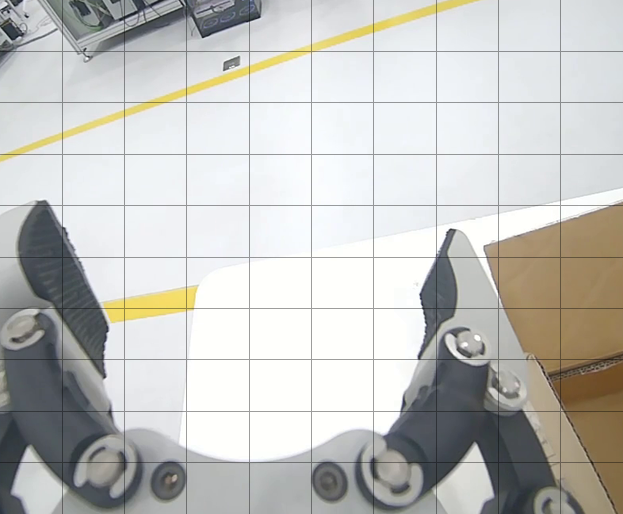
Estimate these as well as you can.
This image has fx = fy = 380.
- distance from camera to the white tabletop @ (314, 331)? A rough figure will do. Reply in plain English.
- Roughly 0.6 m from the viewpoint.
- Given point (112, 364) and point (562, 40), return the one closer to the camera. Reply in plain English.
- The closer one is point (112, 364).
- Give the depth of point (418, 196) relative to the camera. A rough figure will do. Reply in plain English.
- Close to 1.4 m.
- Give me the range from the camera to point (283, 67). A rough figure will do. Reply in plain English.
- Maybe 2.1 m.
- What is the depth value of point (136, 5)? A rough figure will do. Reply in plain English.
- The camera is 2.6 m from point (136, 5).
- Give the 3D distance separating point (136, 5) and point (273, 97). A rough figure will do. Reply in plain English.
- Close to 1.8 m.
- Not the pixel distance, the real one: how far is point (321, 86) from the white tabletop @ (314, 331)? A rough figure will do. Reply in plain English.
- Around 1.6 m.
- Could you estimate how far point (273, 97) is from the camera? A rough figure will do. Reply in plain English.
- Its depth is about 1.9 m.
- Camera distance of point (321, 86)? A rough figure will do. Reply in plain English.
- About 1.9 m from the camera.
